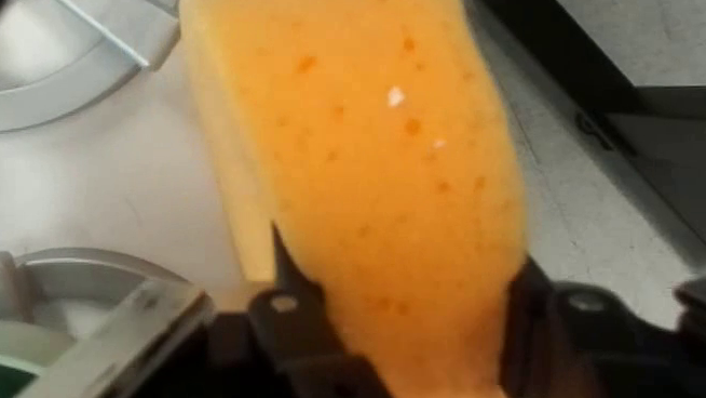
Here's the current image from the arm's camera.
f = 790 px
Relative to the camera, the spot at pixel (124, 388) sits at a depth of 11 centimeters.
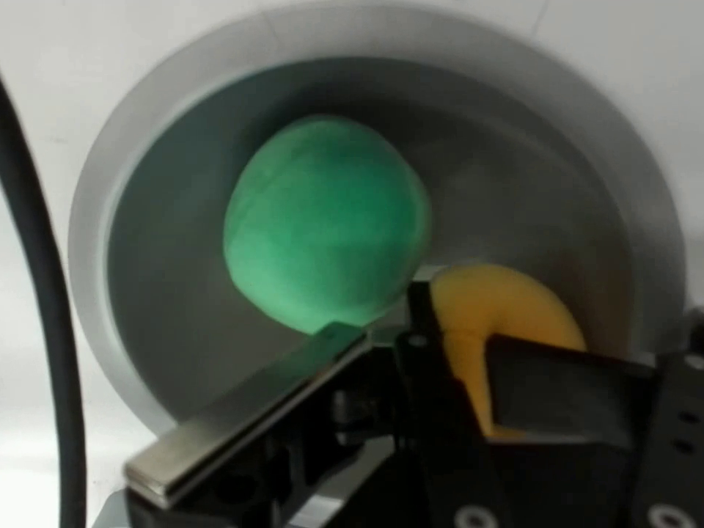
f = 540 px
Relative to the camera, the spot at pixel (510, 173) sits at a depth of 13 centimeters.
